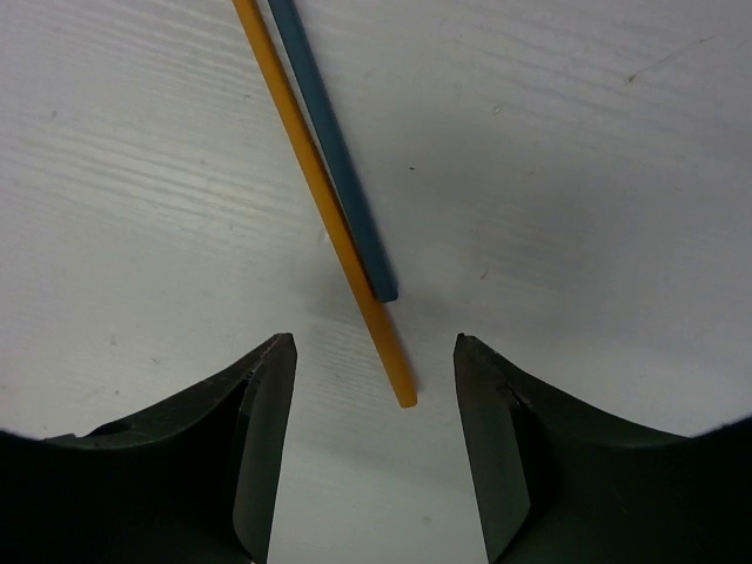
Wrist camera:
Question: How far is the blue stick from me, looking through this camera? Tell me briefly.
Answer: The blue stick lies at roughly 147 mm from the camera.

